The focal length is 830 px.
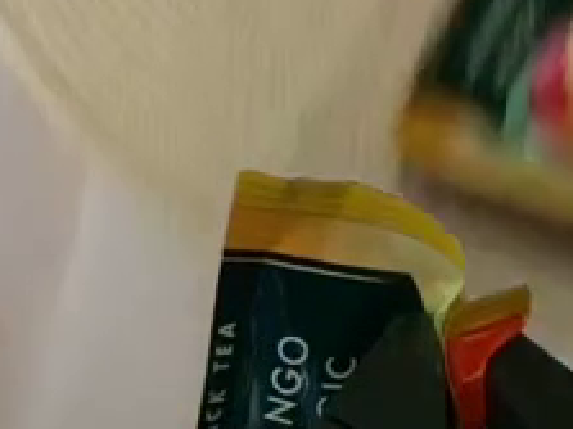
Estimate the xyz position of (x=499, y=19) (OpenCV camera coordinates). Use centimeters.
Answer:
(4.5, -4.1, 17.1)

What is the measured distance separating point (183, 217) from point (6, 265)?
64 millimetres

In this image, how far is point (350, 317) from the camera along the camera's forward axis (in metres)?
0.113

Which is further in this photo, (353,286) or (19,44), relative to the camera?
(19,44)

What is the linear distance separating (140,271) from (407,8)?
0.376 feet

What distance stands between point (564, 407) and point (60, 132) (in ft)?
0.715

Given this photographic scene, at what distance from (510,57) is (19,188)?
0.168 m

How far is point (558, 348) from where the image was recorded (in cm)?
23.3

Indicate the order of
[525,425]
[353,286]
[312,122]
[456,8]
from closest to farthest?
1. [525,425]
2. [353,286]
3. [456,8]
4. [312,122]

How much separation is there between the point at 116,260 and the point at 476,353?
7.52 inches

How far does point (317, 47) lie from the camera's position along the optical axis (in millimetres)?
240

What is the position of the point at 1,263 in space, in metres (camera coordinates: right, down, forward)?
(-0.090, 0.016, 0.280)

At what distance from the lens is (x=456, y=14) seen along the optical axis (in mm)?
176

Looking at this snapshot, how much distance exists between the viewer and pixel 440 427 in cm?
7.3

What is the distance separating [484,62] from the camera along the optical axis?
17.3cm

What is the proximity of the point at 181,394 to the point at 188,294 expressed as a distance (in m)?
0.033

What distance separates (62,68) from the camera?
0.864 ft

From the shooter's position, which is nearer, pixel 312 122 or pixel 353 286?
pixel 353 286

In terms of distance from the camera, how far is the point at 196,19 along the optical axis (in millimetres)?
249

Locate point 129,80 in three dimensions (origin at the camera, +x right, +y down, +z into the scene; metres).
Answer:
(-0.046, -0.040, 0.258)

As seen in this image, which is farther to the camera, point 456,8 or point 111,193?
point 111,193

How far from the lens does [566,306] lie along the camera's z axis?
23.0 cm

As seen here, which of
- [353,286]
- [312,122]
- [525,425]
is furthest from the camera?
[312,122]
